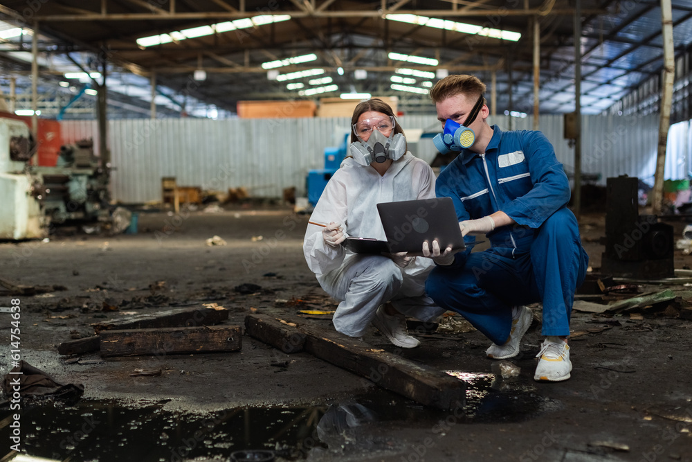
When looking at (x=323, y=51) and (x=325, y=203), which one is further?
(x=323, y=51)

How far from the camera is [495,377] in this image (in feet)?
9.14

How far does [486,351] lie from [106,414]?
185cm

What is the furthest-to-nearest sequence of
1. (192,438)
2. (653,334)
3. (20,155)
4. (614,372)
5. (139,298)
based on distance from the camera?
(20,155)
(139,298)
(653,334)
(614,372)
(192,438)

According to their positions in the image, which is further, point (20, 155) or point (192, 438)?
point (20, 155)

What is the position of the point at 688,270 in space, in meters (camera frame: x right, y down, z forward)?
(3.14, 0.36, 5.51)

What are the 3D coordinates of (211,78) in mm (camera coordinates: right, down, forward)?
(-5294, -5988, 23609)

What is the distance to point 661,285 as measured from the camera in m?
5.04

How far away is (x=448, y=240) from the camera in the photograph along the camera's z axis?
2.61m

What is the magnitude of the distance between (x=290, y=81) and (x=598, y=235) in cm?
1696

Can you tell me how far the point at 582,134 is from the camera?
19.6m

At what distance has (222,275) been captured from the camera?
6375mm

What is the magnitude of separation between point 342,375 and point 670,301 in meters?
2.50

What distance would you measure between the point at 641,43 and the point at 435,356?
1630 cm

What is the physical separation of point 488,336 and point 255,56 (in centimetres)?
2011

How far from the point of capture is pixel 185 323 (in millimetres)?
3809

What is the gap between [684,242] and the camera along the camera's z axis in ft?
24.6

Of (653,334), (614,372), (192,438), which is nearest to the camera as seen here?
(192,438)

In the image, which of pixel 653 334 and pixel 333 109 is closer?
pixel 653 334

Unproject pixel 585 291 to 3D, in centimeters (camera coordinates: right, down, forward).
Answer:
(189, 48, 474)

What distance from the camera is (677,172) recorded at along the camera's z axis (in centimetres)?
1842

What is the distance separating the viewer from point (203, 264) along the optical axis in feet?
23.8

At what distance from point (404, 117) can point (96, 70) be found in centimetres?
948
